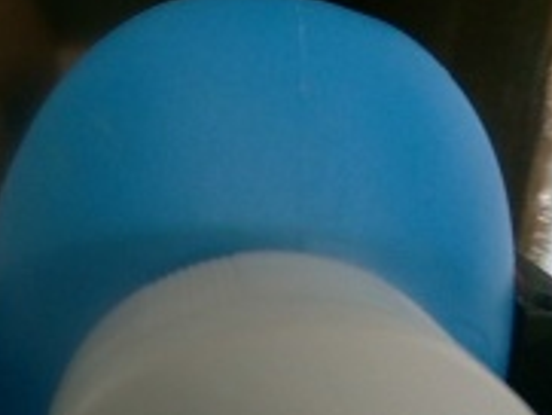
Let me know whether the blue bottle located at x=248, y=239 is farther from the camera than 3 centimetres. yes
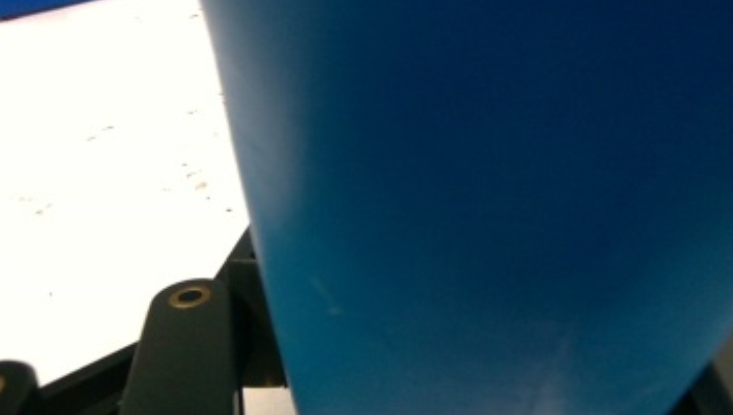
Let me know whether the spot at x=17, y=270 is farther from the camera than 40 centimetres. no
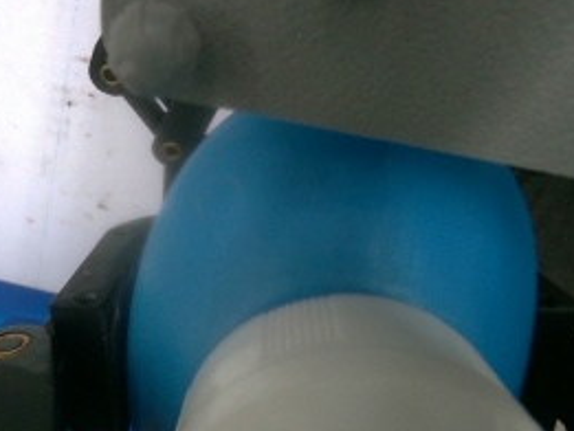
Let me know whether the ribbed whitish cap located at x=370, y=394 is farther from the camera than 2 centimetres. yes
